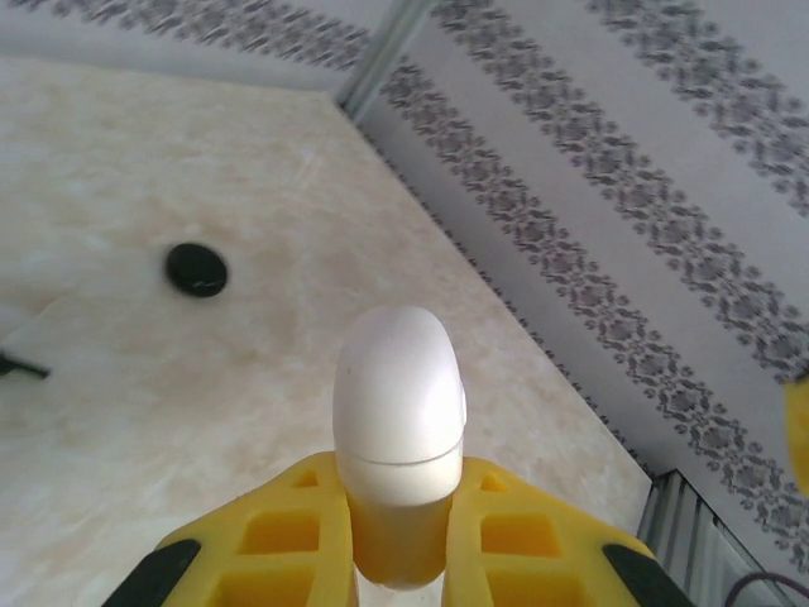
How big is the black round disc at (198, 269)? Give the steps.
True size ≈ 4.5 cm
Edge pixels: (166, 269), (226, 269)
Size in the image = 226 - 166 = 60 px
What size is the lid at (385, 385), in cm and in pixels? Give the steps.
True size ≈ 2.0 cm
Edge pixels: (335, 385), (462, 385)
Size in the image = 462 - 335 = 127 px
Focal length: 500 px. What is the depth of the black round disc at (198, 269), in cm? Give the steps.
Depth = focal length * true size / size in the image = 500 * 4.5 / 60 = 37.5 cm
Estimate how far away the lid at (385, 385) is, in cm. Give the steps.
Depth = focal length * true size / size in the image = 500 * 2.0 / 127 = 7.9 cm
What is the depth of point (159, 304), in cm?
36.6
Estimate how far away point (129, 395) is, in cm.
31.3
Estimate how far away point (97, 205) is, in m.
0.39
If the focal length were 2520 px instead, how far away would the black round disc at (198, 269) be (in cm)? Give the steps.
Depth = focal length * true size / size in the image = 2520 * 4.5 / 60 = 189.0 cm
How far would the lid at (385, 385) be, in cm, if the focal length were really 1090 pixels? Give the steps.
Depth = focal length * true size / size in the image = 1090 * 2.0 / 127 = 17.2 cm
